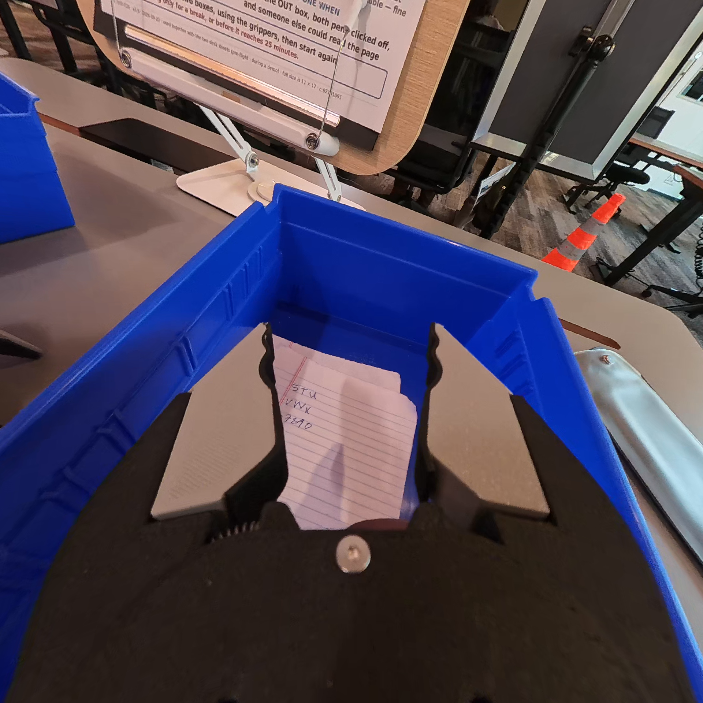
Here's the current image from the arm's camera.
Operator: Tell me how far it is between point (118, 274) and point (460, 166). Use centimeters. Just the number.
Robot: 178.0
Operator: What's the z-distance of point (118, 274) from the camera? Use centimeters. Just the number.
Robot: 26.4
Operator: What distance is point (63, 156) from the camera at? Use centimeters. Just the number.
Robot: 36.1
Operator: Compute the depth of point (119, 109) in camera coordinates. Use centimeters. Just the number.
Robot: 48.5
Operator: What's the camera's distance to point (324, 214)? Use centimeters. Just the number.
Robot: 22.4
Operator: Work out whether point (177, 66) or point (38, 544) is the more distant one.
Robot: point (177, 66)
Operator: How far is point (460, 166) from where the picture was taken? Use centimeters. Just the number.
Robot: 157.1
